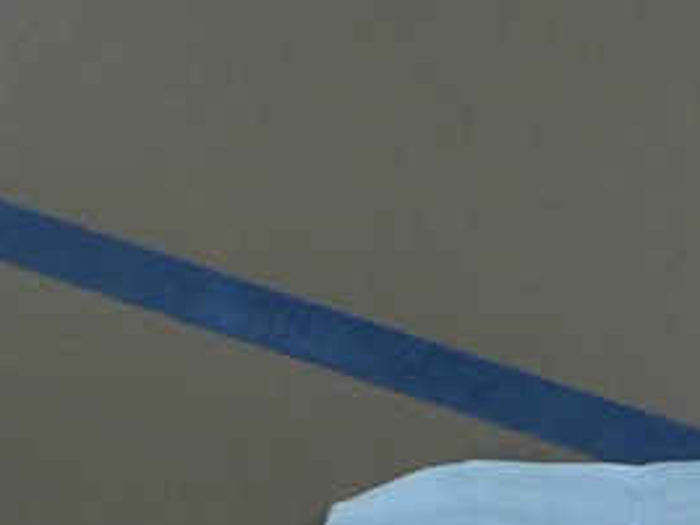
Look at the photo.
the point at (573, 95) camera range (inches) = 8.5
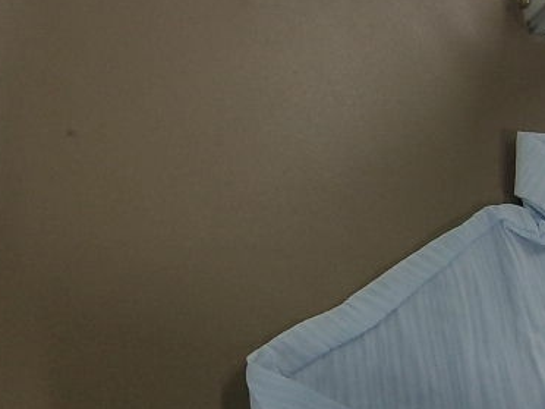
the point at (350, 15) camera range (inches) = 14.1
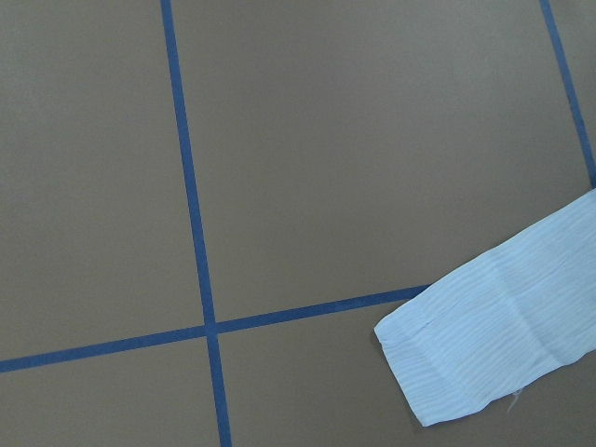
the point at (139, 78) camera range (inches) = 16.7
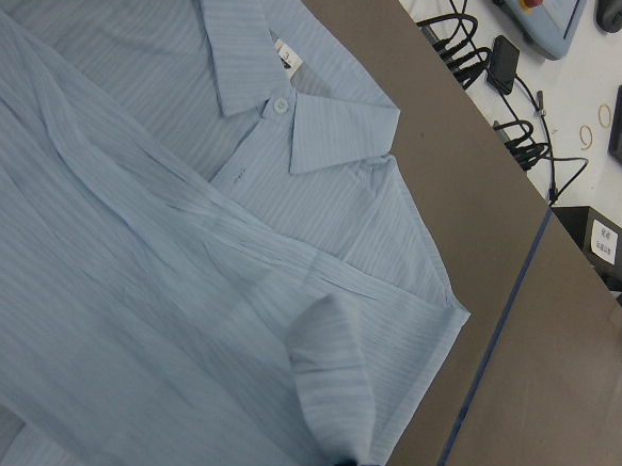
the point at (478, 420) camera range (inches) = 20.2
